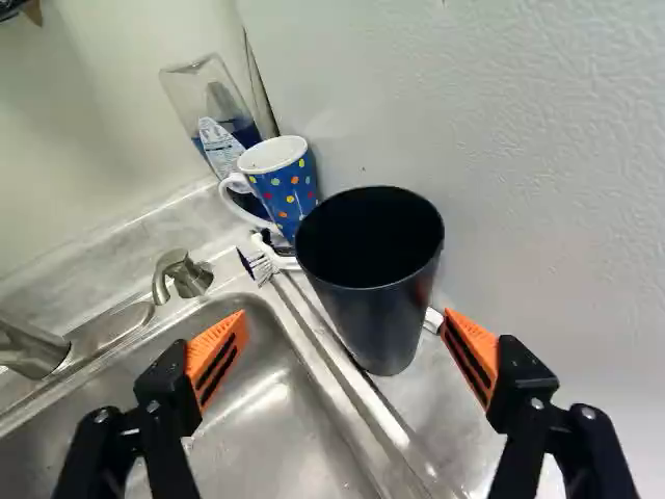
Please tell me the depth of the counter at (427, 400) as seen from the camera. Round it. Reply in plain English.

Estimated at 23 centimetres.

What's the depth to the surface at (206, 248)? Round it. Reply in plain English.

Around 43 centimetres.

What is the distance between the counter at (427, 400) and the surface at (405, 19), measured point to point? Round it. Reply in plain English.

My estimate is 28 centimetres.

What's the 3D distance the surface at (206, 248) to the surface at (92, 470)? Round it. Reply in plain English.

Estimated: 40 centimetres.

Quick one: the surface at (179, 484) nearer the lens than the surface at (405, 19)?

Yes.

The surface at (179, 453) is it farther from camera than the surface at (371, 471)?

No.

